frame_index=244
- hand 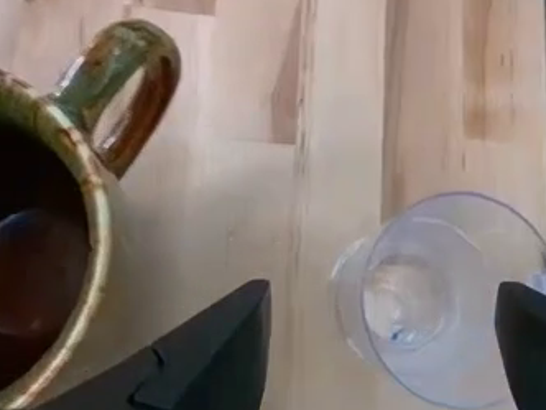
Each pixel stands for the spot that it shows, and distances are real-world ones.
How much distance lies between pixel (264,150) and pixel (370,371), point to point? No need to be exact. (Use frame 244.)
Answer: 12cm.
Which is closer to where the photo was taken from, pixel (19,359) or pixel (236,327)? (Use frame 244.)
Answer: Pixel (236,327).
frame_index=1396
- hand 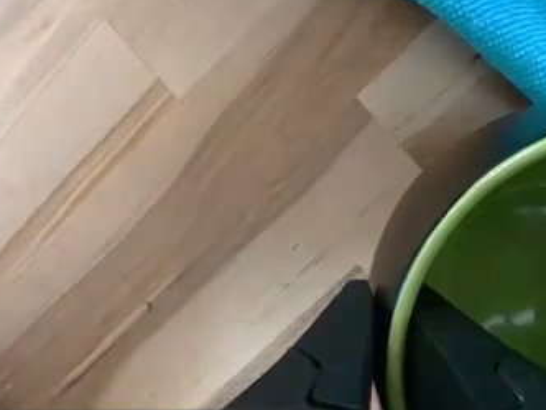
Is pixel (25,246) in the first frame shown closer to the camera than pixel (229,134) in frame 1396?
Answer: No.
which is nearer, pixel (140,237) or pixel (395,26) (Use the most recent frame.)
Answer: Pixel (395,26).
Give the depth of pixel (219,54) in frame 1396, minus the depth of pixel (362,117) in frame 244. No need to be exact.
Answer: -7cm.
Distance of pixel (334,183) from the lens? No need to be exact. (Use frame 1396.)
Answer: 19cm.
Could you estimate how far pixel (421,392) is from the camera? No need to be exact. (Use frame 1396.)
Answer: 8cm.
